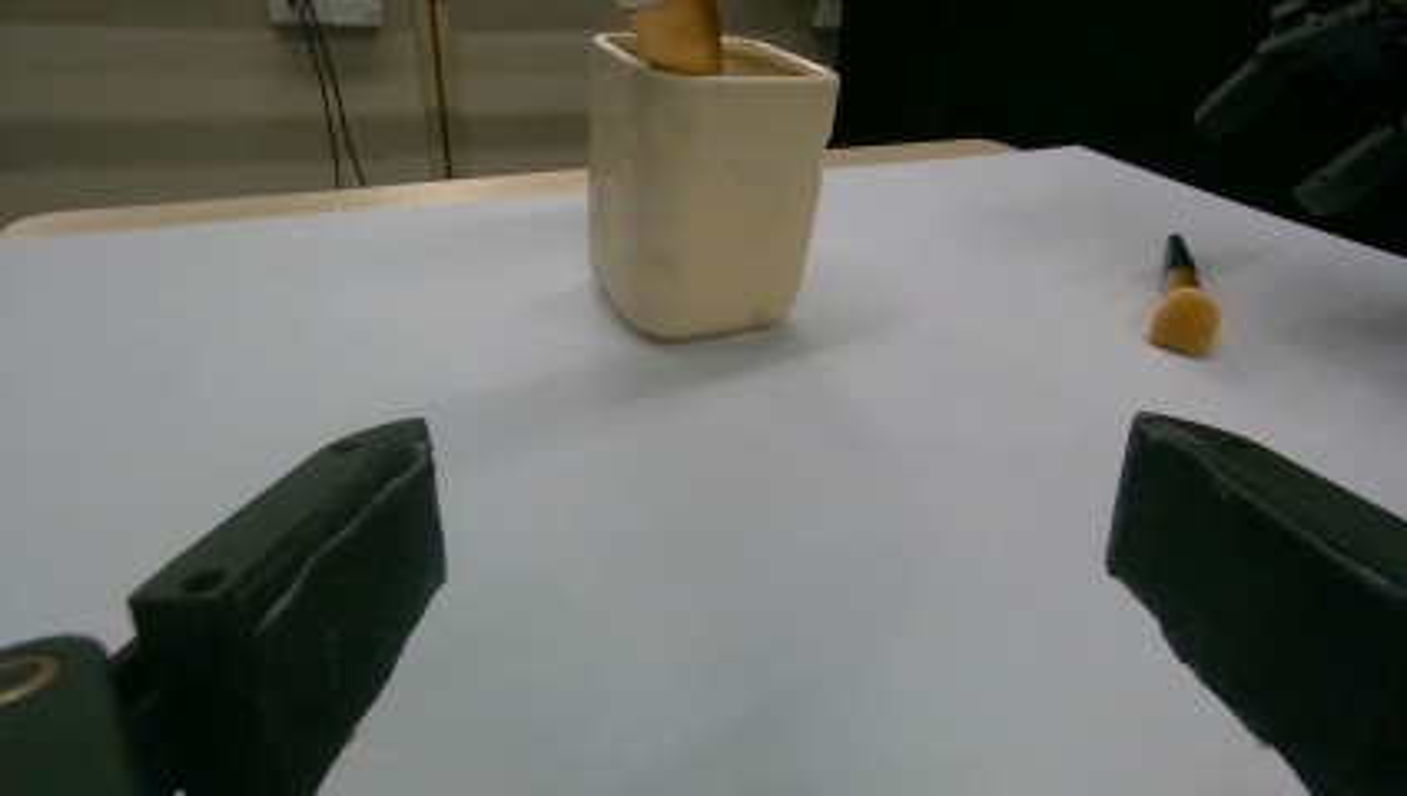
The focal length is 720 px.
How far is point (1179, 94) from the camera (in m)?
1.07
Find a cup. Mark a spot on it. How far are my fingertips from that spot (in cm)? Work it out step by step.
Where the fingertips would meet: pixel (765, 445), depth ≈ 11.4 cm
Cup: pixel (705, 140), depth ≈ 25.7 cm
Forward = object depth - fingertip depth = 25.7 - 11.4 = 14.3 cm
Right of the fingertips ≈ -0.9 cm
Down from the fingertips ≈ -9.9 cm
Total distance = √(forward² + right² + down²) = √(14.3² + (-0.9)² + (-9.9)²) = 17.4 cm
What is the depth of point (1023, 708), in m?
0.18
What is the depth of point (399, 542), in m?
0.08
